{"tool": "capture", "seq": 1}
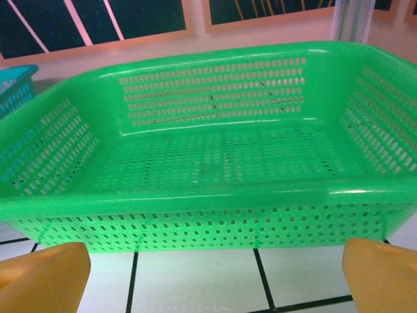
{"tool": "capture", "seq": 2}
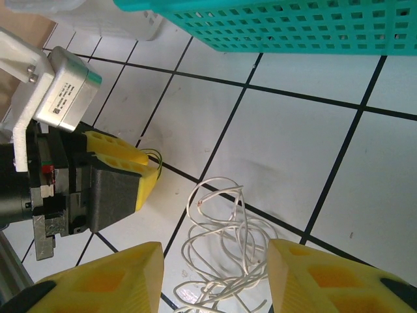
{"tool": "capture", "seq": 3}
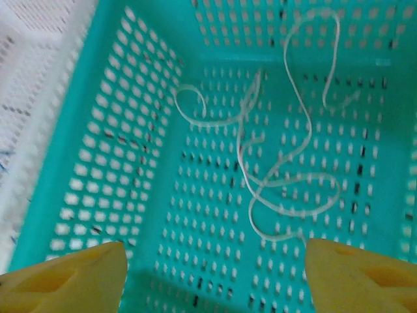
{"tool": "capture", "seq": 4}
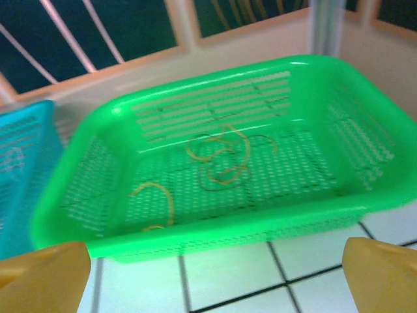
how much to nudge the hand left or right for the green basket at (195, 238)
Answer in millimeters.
left 12

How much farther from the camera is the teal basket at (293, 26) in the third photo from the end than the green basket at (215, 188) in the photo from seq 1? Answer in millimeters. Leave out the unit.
47

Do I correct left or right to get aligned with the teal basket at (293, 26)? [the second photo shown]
right

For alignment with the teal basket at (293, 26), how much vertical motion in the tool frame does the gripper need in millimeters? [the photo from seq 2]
up 76

